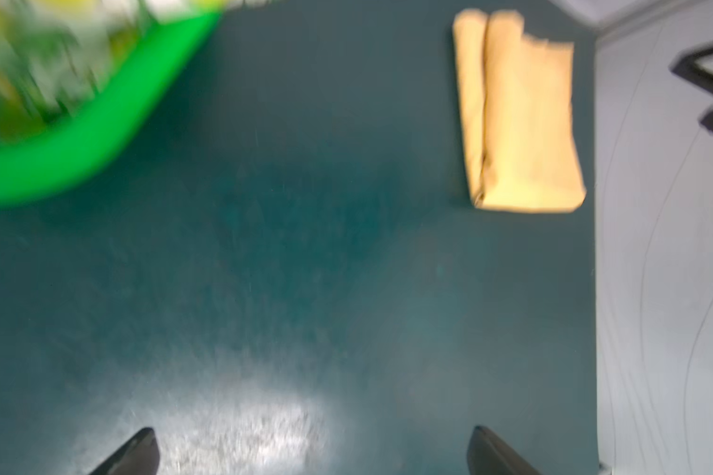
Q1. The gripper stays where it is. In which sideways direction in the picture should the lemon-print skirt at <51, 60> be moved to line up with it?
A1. right

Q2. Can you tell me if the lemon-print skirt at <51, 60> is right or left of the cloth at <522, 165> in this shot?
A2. left

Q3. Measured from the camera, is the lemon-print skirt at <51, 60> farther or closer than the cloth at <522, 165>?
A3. closer

